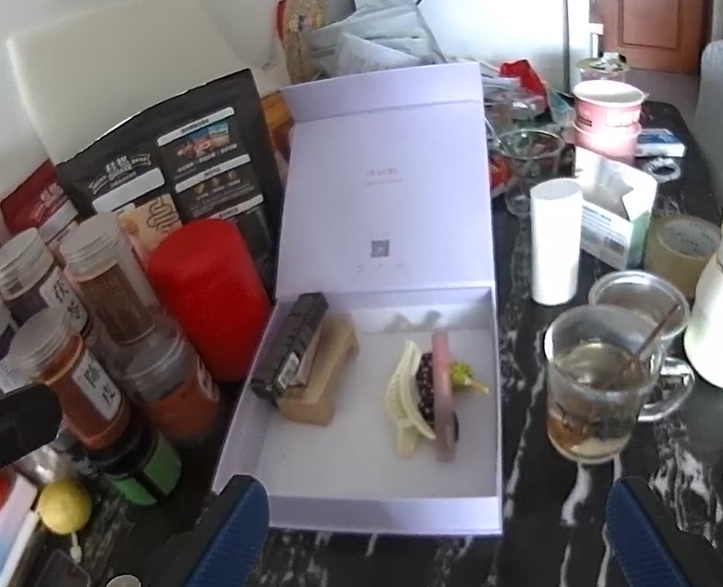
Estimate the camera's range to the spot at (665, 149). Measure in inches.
27.5 in

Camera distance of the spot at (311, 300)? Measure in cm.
48.4 cm

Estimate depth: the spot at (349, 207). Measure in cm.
53.2 cm

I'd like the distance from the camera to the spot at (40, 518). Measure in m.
0.416 m

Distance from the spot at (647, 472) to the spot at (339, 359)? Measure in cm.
29.4 cm

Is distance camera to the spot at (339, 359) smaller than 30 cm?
no

